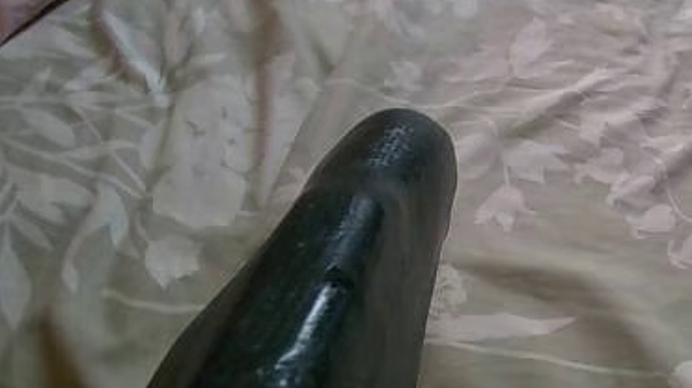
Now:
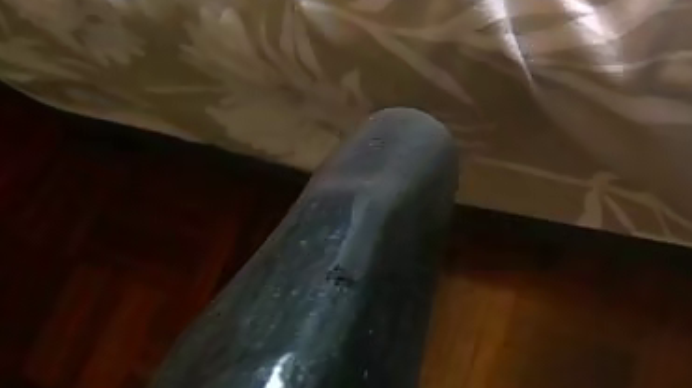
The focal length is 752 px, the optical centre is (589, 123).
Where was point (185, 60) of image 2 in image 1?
out of view
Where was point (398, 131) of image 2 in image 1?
on the gripper
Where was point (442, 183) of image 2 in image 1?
on the gripper
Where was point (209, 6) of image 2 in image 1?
out of view
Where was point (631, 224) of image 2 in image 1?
out of view
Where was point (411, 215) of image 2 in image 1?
on the gripper
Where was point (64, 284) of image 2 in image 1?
out of view
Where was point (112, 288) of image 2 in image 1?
out of view
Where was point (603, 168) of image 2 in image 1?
out of view
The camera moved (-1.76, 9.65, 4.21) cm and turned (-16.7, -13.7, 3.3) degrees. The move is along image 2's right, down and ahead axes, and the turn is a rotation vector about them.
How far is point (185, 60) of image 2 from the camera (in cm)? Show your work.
Same point in image 1: out of view, so can't triangulate
Estimated depth ≈ 47.0 cm
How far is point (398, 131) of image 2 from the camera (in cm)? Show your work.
Same point in image 1: it moves with the camera, so can't triangulate
Estimated depth ≈ 9.2 cm
